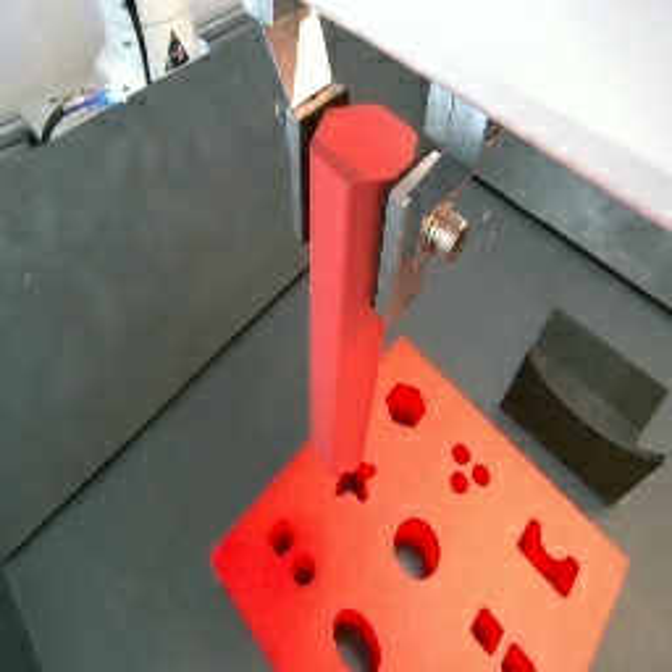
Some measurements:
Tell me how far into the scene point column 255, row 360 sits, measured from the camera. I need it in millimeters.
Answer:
448
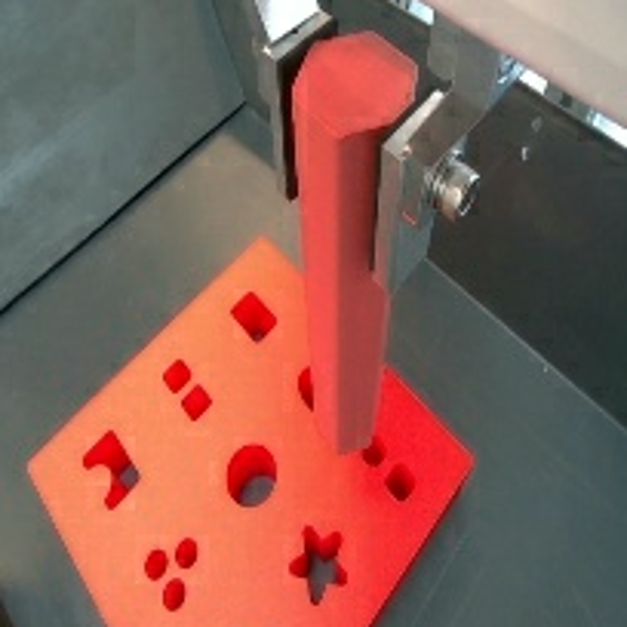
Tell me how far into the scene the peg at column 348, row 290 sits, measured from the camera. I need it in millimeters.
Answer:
150
